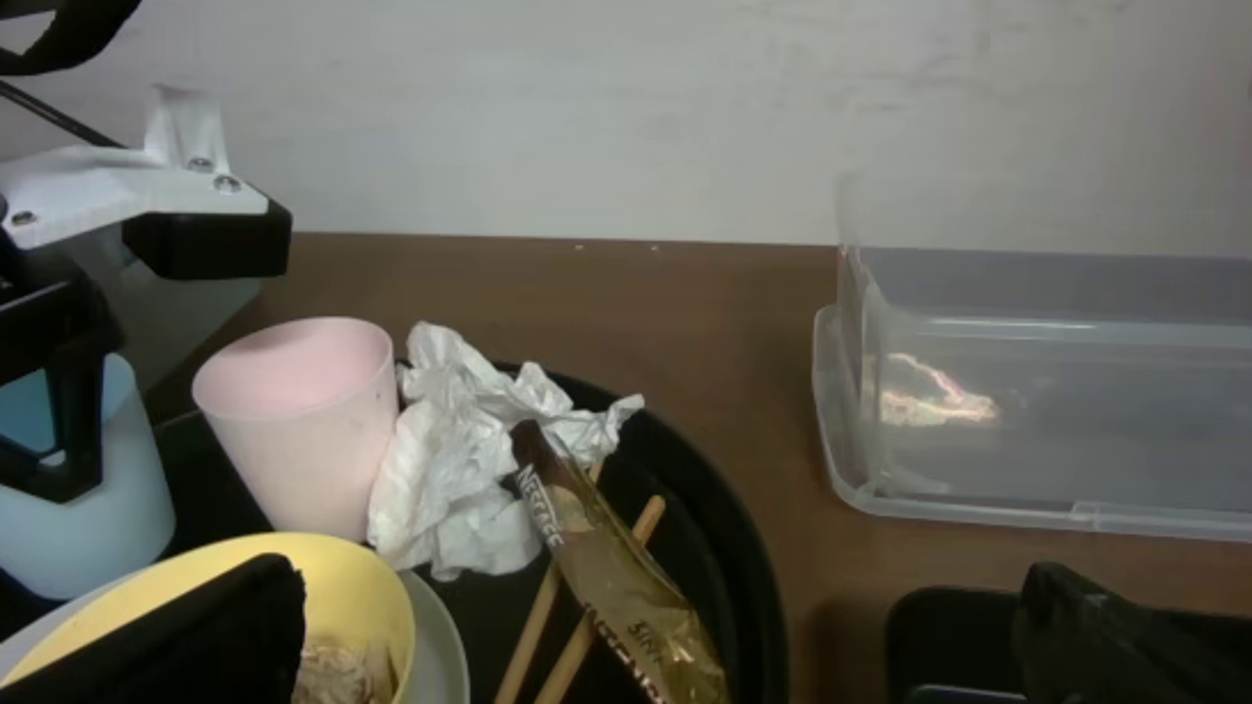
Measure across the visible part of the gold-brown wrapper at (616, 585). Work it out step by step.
Real size ≈ 3.2 cm
Edges: (588, 607), (653, 557)
Size in the image = √((653 − 588)² + (607 − 557)²) = 82 px
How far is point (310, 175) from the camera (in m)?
0.65
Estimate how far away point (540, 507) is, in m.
0.30
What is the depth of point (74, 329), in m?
0.21
